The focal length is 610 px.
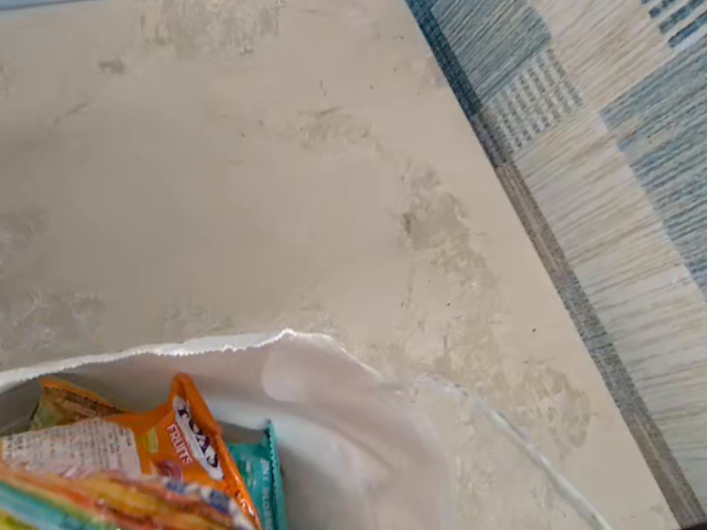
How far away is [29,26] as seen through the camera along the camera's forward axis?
1.626ft

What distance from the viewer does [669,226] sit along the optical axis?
0.64 meters

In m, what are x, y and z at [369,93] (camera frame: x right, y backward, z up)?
(0.008, -0.664, 0.171)

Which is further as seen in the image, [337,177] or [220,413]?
[337,177]

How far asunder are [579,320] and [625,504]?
0.18 meters

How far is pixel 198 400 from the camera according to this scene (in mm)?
291

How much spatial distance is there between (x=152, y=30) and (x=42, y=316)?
28.3 centimetres

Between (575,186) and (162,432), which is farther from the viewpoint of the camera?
(575,186)

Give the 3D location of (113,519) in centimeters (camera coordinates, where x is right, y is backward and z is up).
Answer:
(-3.9, -9.2, -3.8)

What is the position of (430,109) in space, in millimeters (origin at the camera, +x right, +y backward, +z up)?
(75, -700, 160)

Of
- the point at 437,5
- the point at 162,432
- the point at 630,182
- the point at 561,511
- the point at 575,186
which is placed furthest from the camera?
the point at 437,5

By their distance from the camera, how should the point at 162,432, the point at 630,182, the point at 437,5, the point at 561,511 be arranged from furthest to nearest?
the point at 437,5
the point at 630,182
the point at 561,511
the point at 162,432

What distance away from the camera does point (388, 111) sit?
0.67 metres

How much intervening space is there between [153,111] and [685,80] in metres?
0.47

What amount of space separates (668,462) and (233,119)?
22.00 inches

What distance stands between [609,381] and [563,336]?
0.08 m

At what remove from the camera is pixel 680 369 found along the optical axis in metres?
0.68

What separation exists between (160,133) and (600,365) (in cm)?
51.2

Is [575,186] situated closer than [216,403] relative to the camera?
No

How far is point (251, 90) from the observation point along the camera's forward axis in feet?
1.94

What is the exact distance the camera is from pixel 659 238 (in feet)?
2.14

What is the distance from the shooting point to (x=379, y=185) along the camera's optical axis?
62.7 centimetres

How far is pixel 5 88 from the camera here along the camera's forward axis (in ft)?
1.53
